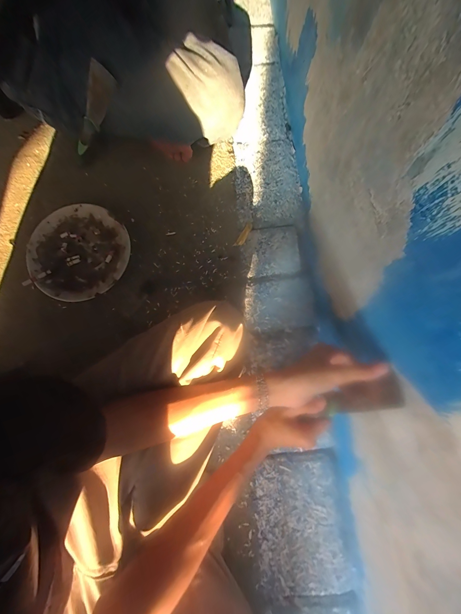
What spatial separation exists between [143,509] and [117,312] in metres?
0.318

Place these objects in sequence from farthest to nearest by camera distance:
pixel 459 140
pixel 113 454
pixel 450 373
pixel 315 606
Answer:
pixel 315 606, pixel 113 454, pixel 450 373, pixel 459 140

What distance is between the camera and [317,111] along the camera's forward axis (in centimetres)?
43.2

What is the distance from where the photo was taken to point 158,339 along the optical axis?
0.359 m

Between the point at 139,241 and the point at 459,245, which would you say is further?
the point at 139,241

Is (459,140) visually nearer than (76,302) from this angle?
Yes

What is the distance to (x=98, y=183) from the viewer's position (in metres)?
0.529

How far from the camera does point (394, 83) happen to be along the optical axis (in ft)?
0.859

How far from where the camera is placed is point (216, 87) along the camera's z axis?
1.338 ft

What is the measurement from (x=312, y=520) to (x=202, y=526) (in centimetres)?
22.0

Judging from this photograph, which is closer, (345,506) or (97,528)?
(97,528)

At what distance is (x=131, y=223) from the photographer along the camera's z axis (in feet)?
1.700

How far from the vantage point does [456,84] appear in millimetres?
197

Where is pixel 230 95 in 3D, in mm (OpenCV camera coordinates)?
(0, -339, 409)

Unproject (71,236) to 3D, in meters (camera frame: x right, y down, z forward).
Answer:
(-0.310, -0.137, 0.497)

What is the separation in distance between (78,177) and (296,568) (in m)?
0.821

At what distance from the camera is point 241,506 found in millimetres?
427

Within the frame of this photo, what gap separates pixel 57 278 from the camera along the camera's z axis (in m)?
0.489

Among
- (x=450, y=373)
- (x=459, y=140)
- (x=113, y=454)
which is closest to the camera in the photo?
(x=459, y=140)

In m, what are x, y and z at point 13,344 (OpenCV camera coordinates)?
(-0.410, 0.072, 0.482)

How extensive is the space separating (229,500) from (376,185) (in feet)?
1.438

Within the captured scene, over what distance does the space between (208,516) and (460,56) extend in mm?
515

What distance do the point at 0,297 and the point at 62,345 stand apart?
15.8 cm
